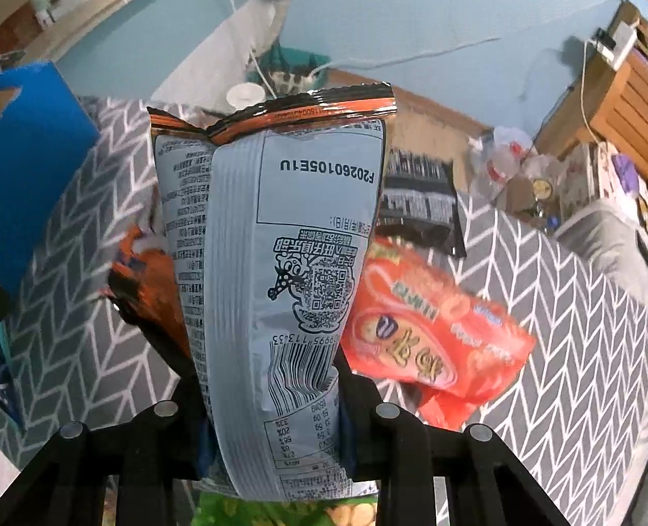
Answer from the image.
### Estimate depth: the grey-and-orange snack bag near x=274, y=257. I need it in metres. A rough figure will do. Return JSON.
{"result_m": 0.07}

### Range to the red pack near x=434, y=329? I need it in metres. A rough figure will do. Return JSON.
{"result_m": 0.18}

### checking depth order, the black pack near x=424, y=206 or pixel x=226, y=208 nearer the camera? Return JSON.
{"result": "pixel x=226, y=208"}

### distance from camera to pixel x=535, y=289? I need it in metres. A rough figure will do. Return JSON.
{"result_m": 0.23}

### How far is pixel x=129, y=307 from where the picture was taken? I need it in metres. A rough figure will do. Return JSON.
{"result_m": 0.16}

